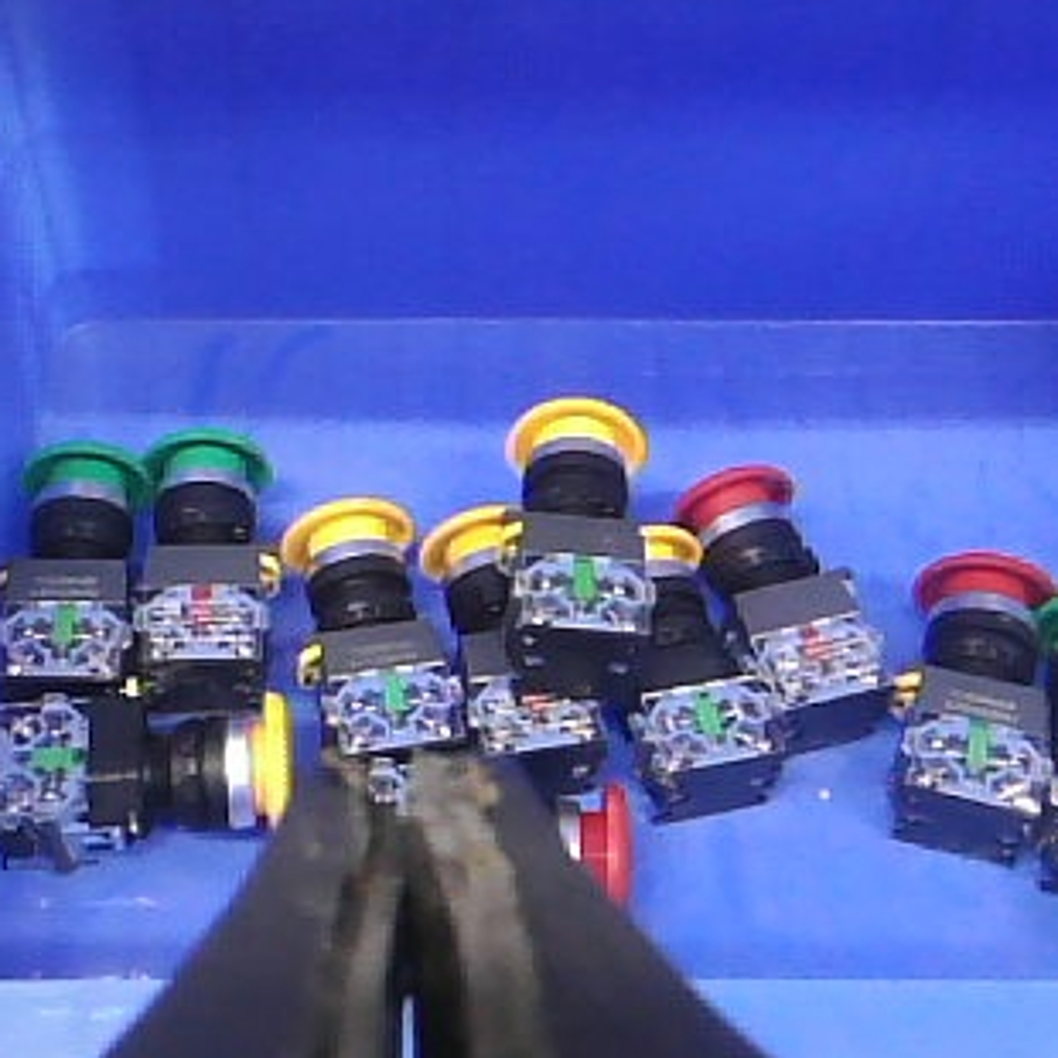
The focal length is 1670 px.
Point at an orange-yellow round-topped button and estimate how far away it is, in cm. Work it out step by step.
Position in the image: (558, 418)
Opposite edges: (510, 432), (647, 436)
Span in the image = sqrt((647 - 510)^2 + (436 - 432)^2) = 137 px
Real span ≈ 3.8 cm
Distance = focal length * real span / span in the image = 1670 * 3.8 / 137 = 46.3 cm
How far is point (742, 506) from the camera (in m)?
0.475
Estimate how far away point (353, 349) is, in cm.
55.1
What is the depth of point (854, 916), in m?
0.426
